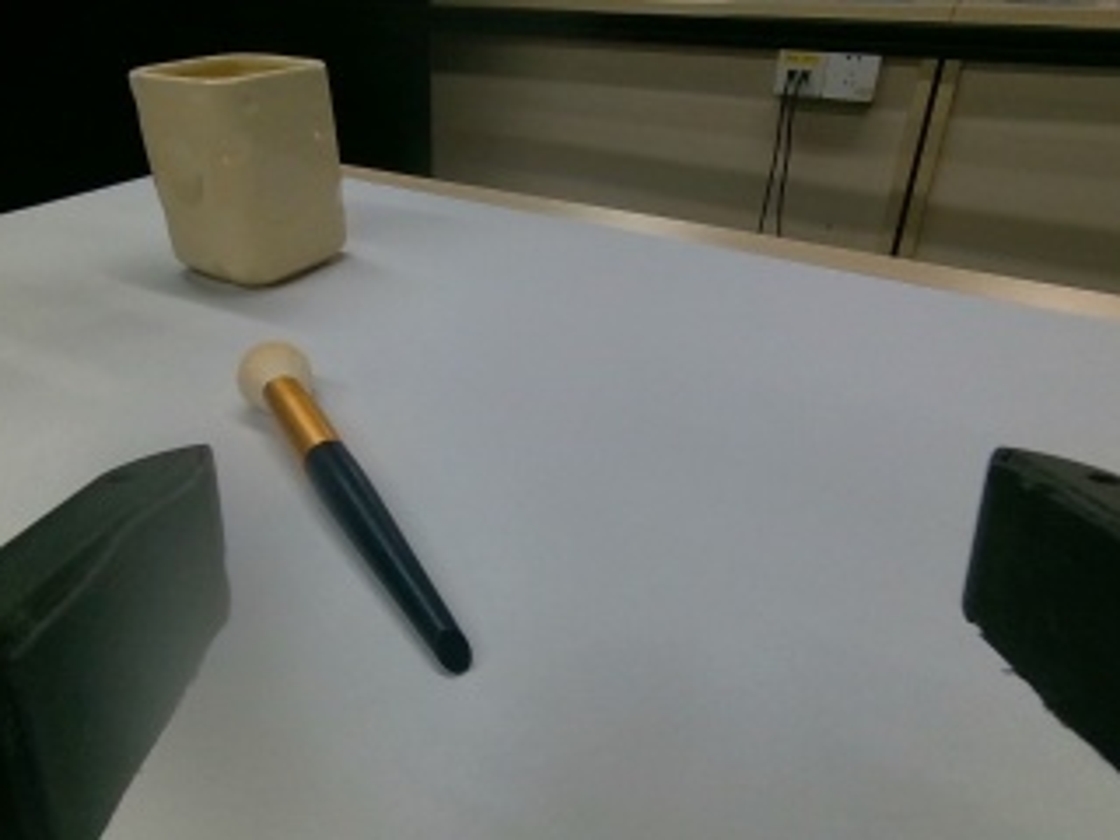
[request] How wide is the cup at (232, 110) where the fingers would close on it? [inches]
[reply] 3.8 inches
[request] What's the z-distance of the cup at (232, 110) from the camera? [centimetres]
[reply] 36.8 centimetres
